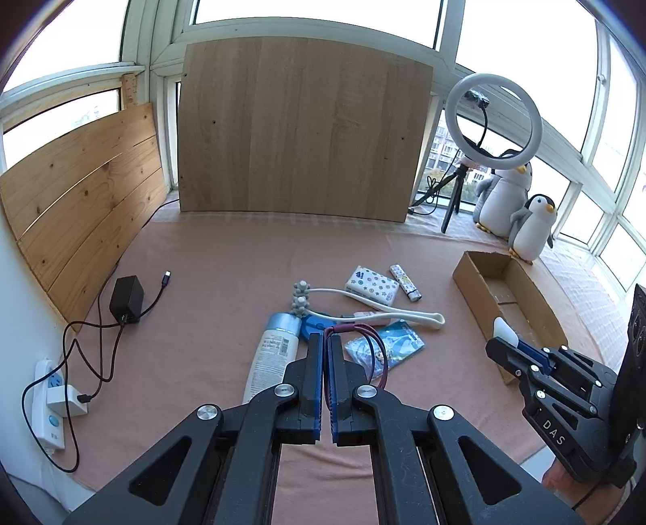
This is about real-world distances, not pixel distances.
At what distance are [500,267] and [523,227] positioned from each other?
213mm

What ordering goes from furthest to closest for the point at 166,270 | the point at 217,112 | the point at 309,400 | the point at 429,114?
1. the point at 429,114
2. the point at 217,112
3. the point at 166,270
4. the point at 309,400

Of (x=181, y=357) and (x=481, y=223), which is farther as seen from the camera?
(x=481, y=223)

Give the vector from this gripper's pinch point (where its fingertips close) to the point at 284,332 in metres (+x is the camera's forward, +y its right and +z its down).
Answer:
(0.162, -0.048, 0.034)

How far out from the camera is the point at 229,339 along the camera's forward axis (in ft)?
1.00

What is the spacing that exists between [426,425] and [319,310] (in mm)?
300

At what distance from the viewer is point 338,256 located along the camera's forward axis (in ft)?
1.50

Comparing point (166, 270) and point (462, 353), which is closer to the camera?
point (462, 353)

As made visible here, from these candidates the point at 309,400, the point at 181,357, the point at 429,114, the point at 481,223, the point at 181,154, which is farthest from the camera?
the point at 481,223

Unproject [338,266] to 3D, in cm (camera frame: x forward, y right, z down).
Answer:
(43.9, 2.5, -1.6)

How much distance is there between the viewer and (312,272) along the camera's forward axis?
1.371 feet

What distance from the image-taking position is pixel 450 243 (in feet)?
1.84

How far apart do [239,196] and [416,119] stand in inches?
17.34

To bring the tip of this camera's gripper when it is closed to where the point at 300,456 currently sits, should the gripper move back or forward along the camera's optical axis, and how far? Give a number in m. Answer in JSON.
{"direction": "forward", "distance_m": 0.080}

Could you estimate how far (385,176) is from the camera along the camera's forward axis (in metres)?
0.53

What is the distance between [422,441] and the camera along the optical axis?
62 millimetres

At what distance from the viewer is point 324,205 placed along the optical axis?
1.812 ft

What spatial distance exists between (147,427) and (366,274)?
1.242 feet

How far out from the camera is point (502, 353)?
15.0 cm

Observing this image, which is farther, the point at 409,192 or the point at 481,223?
the point at 481,223

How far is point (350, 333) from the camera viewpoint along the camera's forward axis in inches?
13.41

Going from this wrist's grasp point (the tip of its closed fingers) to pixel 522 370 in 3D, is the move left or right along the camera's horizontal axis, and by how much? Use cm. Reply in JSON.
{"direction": "right", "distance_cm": 14.1}

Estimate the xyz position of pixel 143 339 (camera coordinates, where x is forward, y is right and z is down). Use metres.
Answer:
(0.273, -0.253, 0.090)

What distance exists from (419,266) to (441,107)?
422mm

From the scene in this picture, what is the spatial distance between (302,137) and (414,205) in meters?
0.39

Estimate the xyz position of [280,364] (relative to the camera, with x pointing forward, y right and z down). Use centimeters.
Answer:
(26.3, -4.9, 10.0)

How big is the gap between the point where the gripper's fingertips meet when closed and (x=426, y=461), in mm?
84
